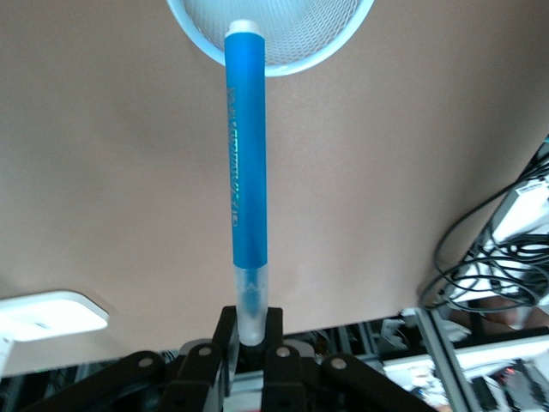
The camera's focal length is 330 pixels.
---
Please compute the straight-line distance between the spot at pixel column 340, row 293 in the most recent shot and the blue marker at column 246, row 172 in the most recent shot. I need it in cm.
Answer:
53.3 cm
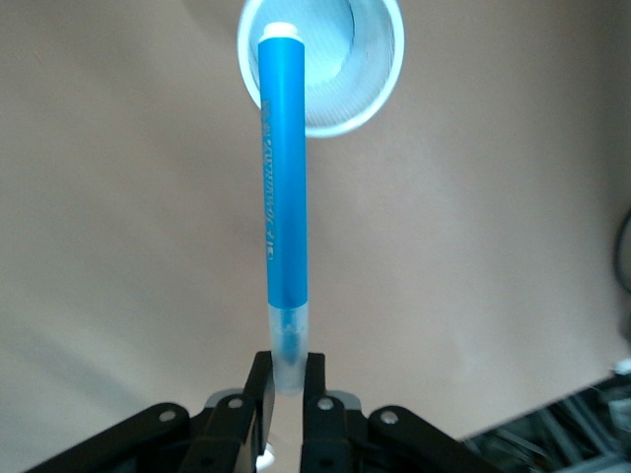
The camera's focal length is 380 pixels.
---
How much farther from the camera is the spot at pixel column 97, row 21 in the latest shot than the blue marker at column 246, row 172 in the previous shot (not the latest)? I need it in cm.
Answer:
13.1 cm
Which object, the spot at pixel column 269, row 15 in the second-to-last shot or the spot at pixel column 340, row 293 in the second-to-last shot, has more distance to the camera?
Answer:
the spot at pixel column 340, row 293 in the second-to-last shot
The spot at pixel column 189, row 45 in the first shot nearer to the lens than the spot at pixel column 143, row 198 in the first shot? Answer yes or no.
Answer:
yes
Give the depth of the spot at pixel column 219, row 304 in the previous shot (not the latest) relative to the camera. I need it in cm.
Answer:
57.9 cm
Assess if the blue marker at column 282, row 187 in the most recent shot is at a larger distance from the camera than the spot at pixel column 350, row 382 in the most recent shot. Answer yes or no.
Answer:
no
